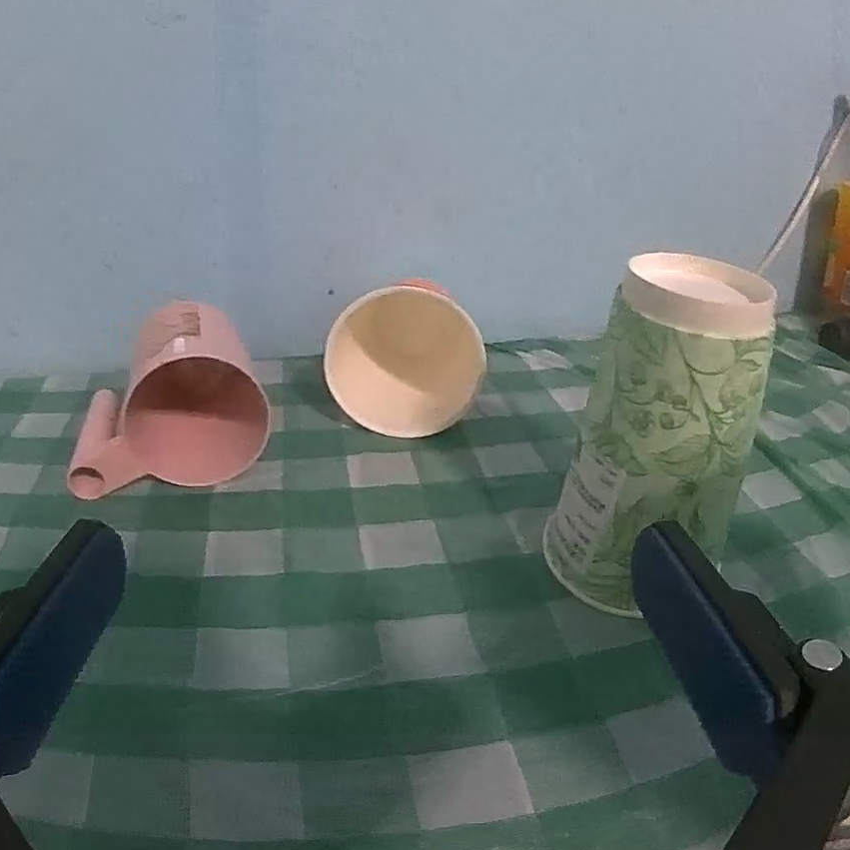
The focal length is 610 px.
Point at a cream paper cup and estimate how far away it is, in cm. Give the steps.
Location: (405, 362)
Opposite edges: (323, 361), (485, 361)
Size in the image = 485 - 323 = 162 px
Physical size: about 9.1 cm
Distance = focal length * physical size / size in the image = 610 * 9.1 / 162 = 34.3 cm
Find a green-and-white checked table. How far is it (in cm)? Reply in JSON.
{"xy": [340, 671], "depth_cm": 20.0}
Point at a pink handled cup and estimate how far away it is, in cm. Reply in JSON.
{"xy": [190, 402], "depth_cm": 35.9}
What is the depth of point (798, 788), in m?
0.04
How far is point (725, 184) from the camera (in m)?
0.46
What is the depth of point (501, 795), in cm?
15.0
